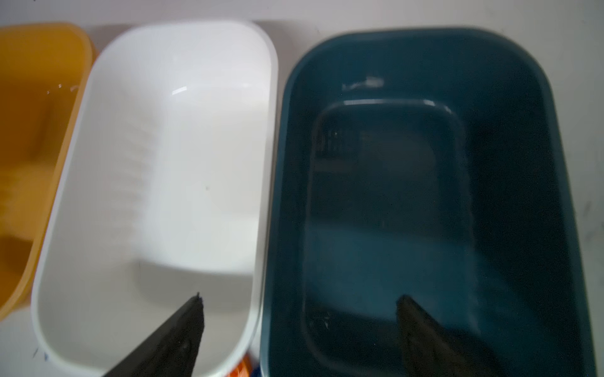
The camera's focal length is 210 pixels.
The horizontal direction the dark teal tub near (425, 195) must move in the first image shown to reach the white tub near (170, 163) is left.
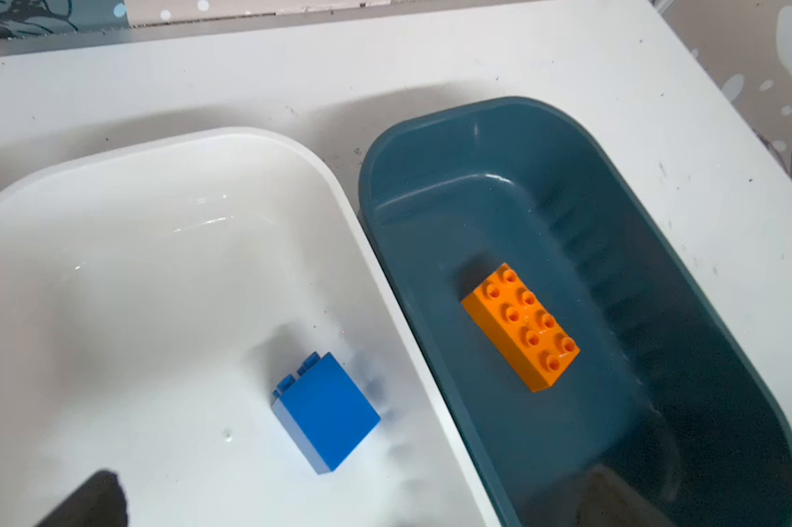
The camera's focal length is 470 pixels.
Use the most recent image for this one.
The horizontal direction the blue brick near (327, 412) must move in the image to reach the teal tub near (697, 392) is right.
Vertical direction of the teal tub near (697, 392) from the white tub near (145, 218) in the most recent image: down
